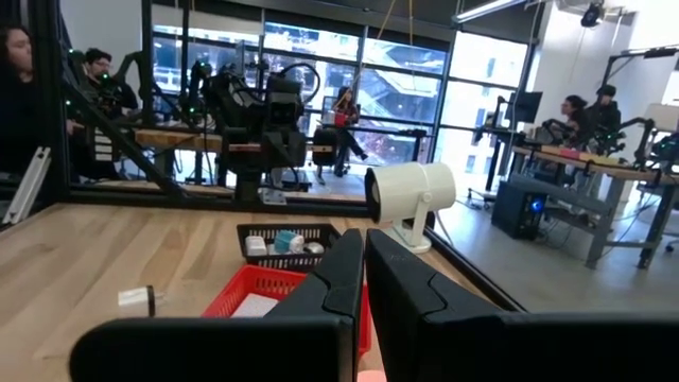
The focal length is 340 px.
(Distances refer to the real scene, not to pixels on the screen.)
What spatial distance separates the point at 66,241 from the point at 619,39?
19.503 ft

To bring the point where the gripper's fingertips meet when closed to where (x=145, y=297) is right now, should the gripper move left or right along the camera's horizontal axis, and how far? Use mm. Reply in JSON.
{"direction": "left", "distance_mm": 219}

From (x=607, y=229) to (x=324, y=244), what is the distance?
3050 millimetres

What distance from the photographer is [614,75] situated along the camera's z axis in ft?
11.063

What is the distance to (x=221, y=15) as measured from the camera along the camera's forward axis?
3.979 meters

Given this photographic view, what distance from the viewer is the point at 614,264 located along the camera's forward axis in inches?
110.97

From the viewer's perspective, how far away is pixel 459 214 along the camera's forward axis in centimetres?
365.6

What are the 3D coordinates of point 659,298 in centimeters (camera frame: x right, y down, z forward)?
(220.9, 76.1, 235.6)

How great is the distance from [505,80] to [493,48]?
1.494 feet

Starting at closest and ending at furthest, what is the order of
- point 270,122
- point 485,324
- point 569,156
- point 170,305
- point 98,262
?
point 485,324
point 170,305
point 98,262
point 270,122
point 569,156

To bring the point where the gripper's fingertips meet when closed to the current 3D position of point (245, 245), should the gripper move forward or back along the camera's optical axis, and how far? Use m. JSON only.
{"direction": "forward", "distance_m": 0.399}

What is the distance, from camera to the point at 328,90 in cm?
436.5

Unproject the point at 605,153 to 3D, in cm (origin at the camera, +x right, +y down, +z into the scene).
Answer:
(237.5, -30.7, 304.0)

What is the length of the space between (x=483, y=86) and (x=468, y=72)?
286mm

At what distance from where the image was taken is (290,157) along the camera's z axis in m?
0.536

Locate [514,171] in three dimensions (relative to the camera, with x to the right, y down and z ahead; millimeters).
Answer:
(1859, -175, 3633)

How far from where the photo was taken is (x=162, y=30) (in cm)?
355.4

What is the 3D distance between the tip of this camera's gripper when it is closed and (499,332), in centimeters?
7.4

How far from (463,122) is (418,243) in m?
4.463

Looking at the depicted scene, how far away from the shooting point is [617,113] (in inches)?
121.80

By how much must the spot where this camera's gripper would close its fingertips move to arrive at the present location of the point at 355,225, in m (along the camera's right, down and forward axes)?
(0.028, 0.062, 0.634)

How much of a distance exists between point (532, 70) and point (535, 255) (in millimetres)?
2931

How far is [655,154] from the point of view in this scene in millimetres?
2771

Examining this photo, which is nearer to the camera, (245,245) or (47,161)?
(245,245)

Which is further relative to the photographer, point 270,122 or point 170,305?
point 270,122

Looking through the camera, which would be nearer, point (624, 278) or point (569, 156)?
point (624, 278)

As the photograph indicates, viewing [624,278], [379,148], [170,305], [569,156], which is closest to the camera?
[170,305]
